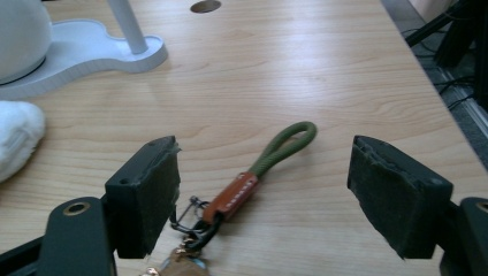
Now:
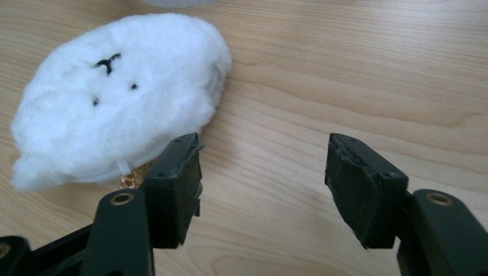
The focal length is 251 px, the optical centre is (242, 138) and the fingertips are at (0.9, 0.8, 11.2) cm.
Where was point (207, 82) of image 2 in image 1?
[6, 140]
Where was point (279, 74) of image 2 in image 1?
[86, 129]
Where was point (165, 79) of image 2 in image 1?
out of view
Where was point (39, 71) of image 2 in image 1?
out of view
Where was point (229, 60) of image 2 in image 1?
[40, 125]
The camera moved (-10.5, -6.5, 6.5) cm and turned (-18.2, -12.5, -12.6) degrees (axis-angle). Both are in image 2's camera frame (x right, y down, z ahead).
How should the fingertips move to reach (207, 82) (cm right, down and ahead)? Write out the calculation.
In image 1: (6, 140)
Lens distortion: small
With the camera's turn undone = (6, 140) rotated by (18.2, 12.5, 12.6) degrees = (93, 22)
Shift in x = 93 - 207 = -114 px
Pixels from centre = 93 - 242 = -149 px
Depth = (focal length * move right - pixels from centre * move ahead) / shift = (251 * (-10.5) - (-149) * 6.5) / (-114) = (-2635.5 - (-968.5)) / (-114) = -1667 / (-114) = 14.6 cm
Right of the camera = (x - centre x) * depth / focal length = (207 - 242) * 14.6 / 251 = -2.0 cm
Down from the camera = (y - centre y) * depth / focal length = (82 - 138) * 14.6 / 251 = -3.3 cm
Offset = (right, down, depth) - fingertips = (-2.0, -3.3, 14.6) - (0.9, 0.8, 11.2) = (-2.9, -4.1, 3.4) cm
Between the fingers? no
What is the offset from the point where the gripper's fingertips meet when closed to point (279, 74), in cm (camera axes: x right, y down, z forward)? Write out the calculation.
In image 1: (86, 129)
Lens distortion: small
With the camera's turn undone = (86, 129) rotated by (18.2, 12.5, 12.6) degrees = (159, 23)
Shift in x = 159 - 279 = -120 px
Pixels from centre = 159 - 242 = -83 px
Depth = (focal length * move right - pixels from centre * move ahead) / shift = (251 * (-10.5) - (-83) * 6.5) / (-120) = (-2635.5 - (-539.5)) / (-120) = -2096 / (-120) = 17.5 cm
Right of the camera = (x - centre x) * depth / focal length = (279 - 242) * 17.5 / 251 = 2.6 cm
Down from the camera = (y - centre y) * depth / focal length = (74 - 138) * 17.5 / 251 = -4.5 cm
Offset = (right, down, depth) - fingertips = (2.6, -4.5, 17.5) - (0.9, 0.8, 11.2) = (1.7, -5.3, 6.3) cm
Between the fingers? no
